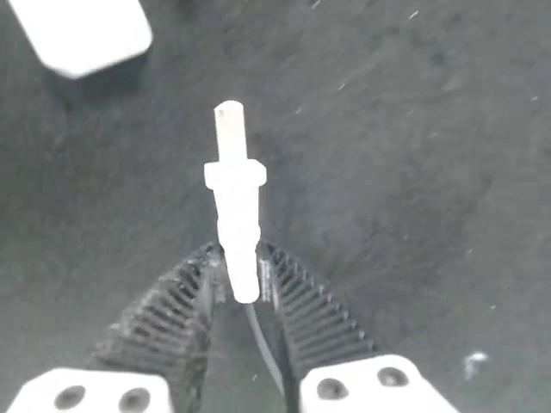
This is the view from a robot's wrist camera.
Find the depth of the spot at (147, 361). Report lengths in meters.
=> 0.080
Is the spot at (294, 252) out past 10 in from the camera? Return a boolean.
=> False
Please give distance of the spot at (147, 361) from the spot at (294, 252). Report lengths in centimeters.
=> 8.4
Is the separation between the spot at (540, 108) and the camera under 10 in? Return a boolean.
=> True
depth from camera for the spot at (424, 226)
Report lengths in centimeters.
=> 16.4
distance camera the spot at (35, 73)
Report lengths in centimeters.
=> 12.5
